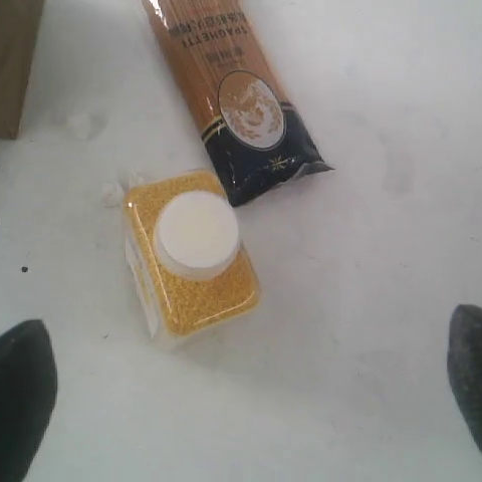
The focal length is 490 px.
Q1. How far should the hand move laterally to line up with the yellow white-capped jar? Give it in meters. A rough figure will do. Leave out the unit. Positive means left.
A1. 0.02

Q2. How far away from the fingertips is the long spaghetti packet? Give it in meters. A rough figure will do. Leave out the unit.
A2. 0.32

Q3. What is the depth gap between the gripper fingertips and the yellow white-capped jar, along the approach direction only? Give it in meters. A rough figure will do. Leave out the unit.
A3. 0.10

